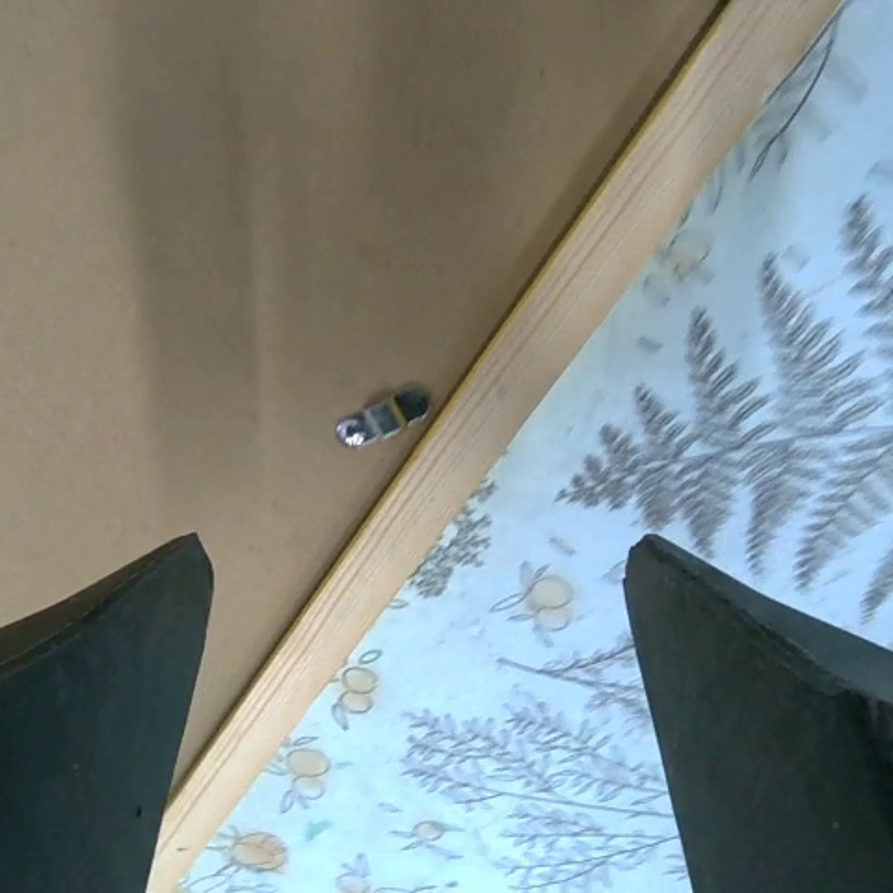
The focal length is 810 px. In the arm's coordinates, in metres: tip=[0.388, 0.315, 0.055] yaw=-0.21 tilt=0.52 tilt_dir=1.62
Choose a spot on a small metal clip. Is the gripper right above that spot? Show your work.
Small metal clip: pixel (382, 417)
Where the gripper would land: (447, 460)
Offset right in the image ≈ -0.016 m
Offset up in the image ≈ 0.011 m
Image right, in the arm's axes = (cos(yaw), sin(yaw)) = (cos(-0.21), sin(-0.21)) = (0.978, -0.208)
Image up, in the arm's axes = (-sin(yaw), cos(yaw)) = (0.208, 0.978)
Move = offset right · image right + offset up · image up = -0.016 · (0.978, -0.208) + 0.011 · (0.208, 0.978) = (-0.013, 0.014) m
Goal = tip + move = (0.388, 0.315) + (-0.013, 0.014) = (0.375, 0.329) m
Distance to move = √((-0.013)² + 0.014²) = 0.019 m
Lined up (within 0.02 m)? 0.019 < 0.02, so yes
